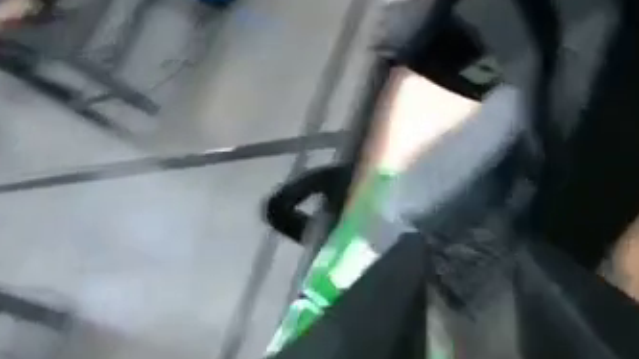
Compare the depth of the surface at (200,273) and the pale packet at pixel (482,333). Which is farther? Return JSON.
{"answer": "surface at (200,273)"}
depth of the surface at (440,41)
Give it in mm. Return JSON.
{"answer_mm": 197}
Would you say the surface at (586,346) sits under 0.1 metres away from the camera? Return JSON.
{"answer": true}
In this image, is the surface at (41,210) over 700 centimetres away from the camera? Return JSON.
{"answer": false}
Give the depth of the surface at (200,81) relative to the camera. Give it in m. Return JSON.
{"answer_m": 3.375}
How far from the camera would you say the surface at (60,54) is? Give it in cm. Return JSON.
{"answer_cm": 331.4}
